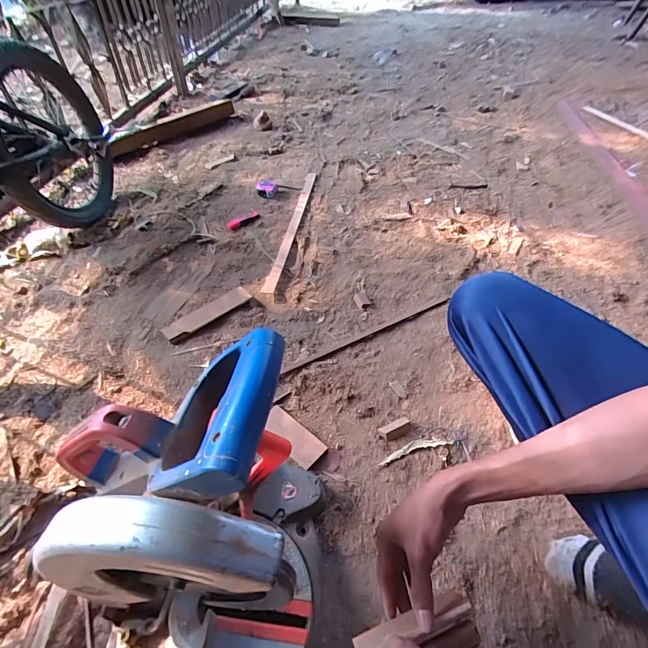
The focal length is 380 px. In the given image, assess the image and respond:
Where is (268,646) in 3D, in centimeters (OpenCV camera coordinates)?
(-6.3, 36.7, 43.0)

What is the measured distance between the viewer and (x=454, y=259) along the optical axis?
101.5cm

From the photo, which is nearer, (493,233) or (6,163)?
(6,163)

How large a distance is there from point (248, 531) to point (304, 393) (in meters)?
0.45

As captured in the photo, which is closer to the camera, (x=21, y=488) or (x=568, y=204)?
(x=21, y=488)

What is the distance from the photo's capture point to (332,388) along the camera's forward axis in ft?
2.38

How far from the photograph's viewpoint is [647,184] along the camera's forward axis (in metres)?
1.26

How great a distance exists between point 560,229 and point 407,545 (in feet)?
3.58

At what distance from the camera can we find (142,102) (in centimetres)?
169.9

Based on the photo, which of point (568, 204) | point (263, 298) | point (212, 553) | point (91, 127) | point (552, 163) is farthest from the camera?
point (552, 163)

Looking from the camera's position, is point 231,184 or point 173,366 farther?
point 231,184

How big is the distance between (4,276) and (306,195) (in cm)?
84.5

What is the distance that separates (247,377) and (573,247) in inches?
44.42

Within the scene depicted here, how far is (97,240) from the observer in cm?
103.8

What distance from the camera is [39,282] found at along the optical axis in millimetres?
943

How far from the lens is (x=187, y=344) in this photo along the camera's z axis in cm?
79.5

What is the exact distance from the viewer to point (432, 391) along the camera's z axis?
731mm

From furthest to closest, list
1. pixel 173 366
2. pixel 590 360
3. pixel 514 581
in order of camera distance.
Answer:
pixel 173 366 > pixel 514 581 > pixel 590 360

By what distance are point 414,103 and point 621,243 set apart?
1.16 meters

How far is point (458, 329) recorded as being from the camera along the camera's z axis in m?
0.49

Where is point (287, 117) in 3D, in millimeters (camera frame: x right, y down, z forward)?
(-158, -885, 1617)

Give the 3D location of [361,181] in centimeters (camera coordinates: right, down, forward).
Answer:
(12.7, -48.5, 128.1)

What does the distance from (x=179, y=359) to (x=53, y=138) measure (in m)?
0.69
